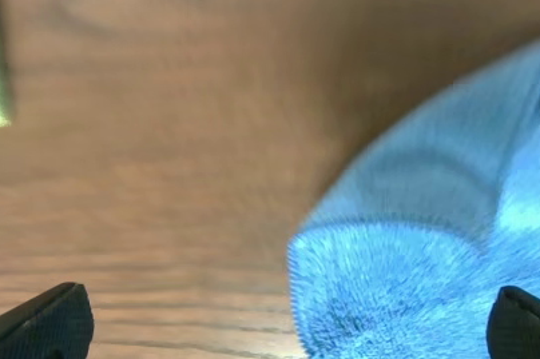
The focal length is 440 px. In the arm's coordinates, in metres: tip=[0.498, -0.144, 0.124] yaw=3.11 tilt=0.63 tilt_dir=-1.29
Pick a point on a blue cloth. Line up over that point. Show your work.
Blue cloth: at (529, 187)
Spot straight below the gripper: (336, 258)
Offset right in the image: about 0.088 m
Offset up in the image: about 0.033 m
Image right, in the arm's axes = (cos(yaw), sin(yaw)) = (cos(3.11), sin(3.11)) = (-1.000, 0.032)
Image up, in the arm's axes = (-sin(yaw), cos(yaw)) = (-0.032, -1.000)
Move = offset right * image right + offset up * image up = 0.088 * (-1.000, 0.032) + 0.033 * (-0.032, -1.000) = (-0.089, -0.030) m
New position = tip + move = (0.498, -0.144) + (-0.089, -0.030) = (0.409, -0.174) m
Length of the move = sqrt((-0.089)^2 + (-0.030)^2) = 0.094 m
Lined up before moving (within 0.02 m)? 0.094 >= 0.02, so no
